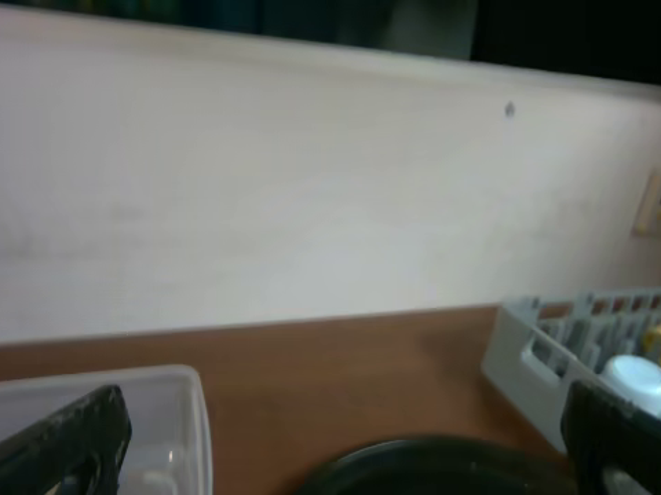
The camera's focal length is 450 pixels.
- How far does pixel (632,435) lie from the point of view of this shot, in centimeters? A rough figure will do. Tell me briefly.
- From the lens, pixel (632,435) is about 7 cm away.
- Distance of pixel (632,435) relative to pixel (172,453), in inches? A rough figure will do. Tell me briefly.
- As the crow flies, pixel (172,453) to pixel (632,435) is 17 in.
